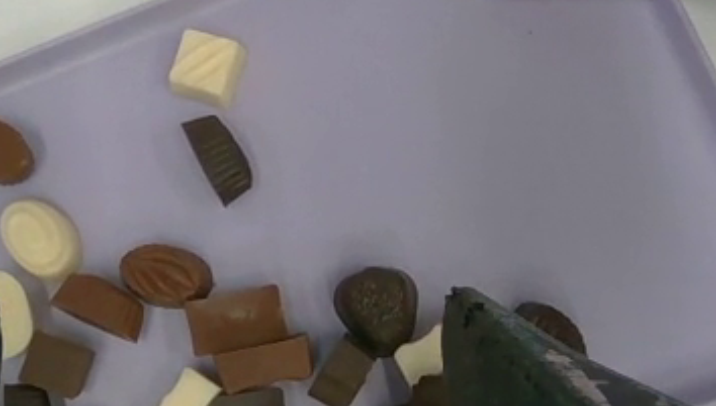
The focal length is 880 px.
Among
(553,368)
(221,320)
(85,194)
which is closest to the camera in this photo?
(553,368)

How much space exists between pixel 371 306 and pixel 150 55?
13.9 cm

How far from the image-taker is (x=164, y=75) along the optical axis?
1.167 feet

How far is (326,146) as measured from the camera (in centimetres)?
35.1

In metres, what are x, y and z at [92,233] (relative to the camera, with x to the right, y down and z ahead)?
(-0.108, 0.012, 0.343)

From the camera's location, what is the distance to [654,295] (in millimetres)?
341

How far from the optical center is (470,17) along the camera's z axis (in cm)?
36.2

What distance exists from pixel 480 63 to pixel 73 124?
0.167m

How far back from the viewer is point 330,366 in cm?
32.1

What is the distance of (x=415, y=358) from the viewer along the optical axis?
0.321 metres

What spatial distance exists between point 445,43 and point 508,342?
254 millimetres

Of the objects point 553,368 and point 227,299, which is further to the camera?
point 227,299

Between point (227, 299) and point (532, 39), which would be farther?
point (532, 39)

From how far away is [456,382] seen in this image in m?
0.141

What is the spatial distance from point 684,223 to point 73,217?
0.774ft

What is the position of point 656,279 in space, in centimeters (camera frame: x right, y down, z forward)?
(10.8, 2.8, 34.2)

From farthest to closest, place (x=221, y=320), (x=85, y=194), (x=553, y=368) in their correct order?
(x=85, y=194), (x=221, y=320), (x=553, y=368)

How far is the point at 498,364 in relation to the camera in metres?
0.121

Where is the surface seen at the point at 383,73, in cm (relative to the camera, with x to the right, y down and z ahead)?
(0.9, -5.2, 35.7)

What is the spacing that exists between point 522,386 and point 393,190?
238mm

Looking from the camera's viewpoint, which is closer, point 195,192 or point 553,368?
point 553,368

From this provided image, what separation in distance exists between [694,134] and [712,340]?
0.254 ft

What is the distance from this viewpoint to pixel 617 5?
36.3 cm
